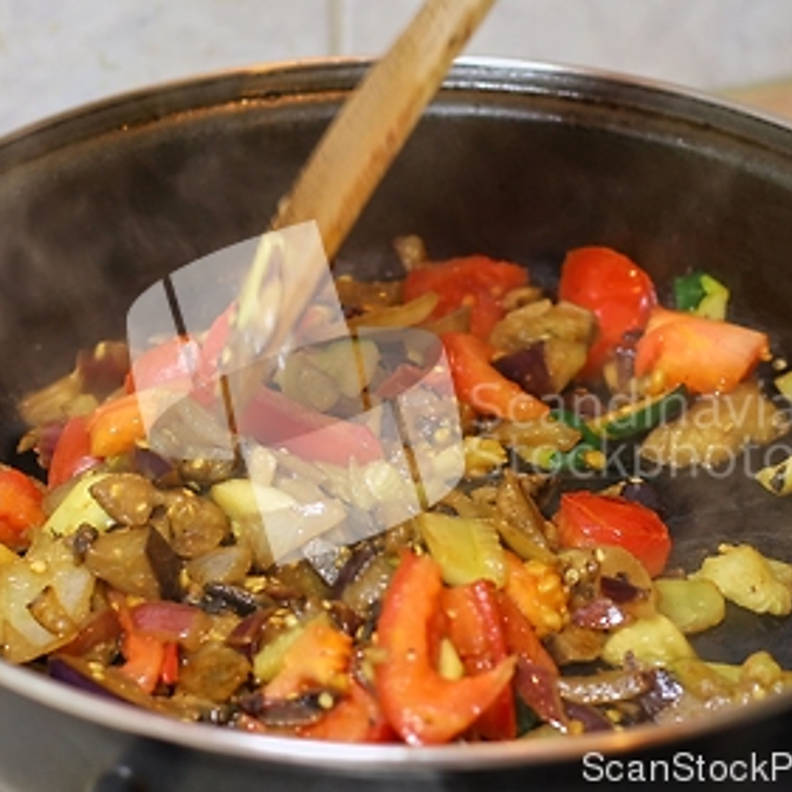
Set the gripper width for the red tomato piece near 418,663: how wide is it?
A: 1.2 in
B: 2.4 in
A
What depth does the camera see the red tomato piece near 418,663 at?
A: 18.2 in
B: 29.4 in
A
